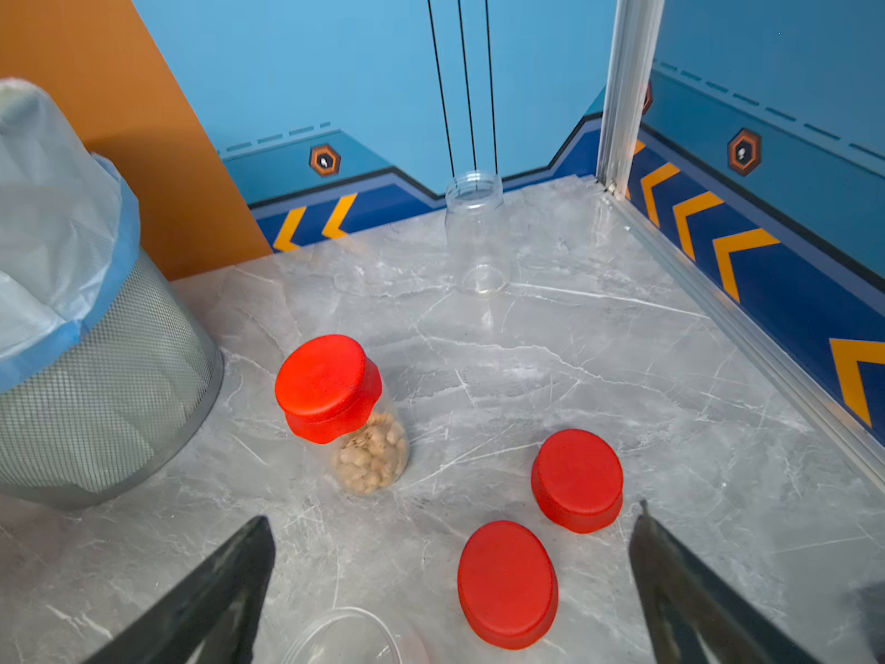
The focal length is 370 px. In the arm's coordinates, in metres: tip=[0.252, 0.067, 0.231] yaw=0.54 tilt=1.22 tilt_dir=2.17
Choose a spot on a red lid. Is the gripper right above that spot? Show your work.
Red lid: at (508, 584)
Going straight down, the gripper lands at: (501, 631)
Offset right in the picture ≈ 0.007 m
Offset up in the picture ≈ 0.023 m
Picture right, in the arm's axes = (cos(yaw), sin(yaw)) = (cos(0.54), sin(0.54)) = (0.858, 0.514)
Picture up, in the arm's axes = (-sin(yaw), cos(yaw)) = (-0.514, 0.858)
Move = offset right × picture right + offset up × picture up = 0.007 × (0.858, 0.514) + 0.023 × (-0.514, 0.858) = (-0.006, 0.023) m
Goal = tip + move = (0.252, 0.067) + (-0.006, 0.023) = (0.246, 0.090) m
Distance to move = √((-0.006)² + 0.023²) = 0.024 m
Lined up (within 0.02 m)? 0.024 ≥ 0.02, so no
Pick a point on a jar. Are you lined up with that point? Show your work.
Jar: at (331, 395)
Going straight down, the gripper lands at: (501, 631)
Offset right in the picture ≈ -0.095 m
Offset up in the picture ≈ 0.106 m
Picture right, in the arm's axes = (cos(yaw), sin(yaw)) = (cos(0.54), sin(0.54)) = (0.858, 0.514)
Picture up, in the arm's axes = (-sin(yaw), cos(yaw)) = (-0.514, 0.858)
Move = offset right × picture right + offset up × picture up = -0.095 × (0.858, 0.514) + 0.106 × (-0.514, 0.858) = (-0.136, 0.042) m
Goal = tip + move = (0.252, 0.067) + (-0.136, 0.042) = (0.116, 0.109) m
Distance to move = √((-0.136)² + 0.042²) = 0.142 m
Lined up (within 0.02 m)? 0.142 ≥ 0.02, so no
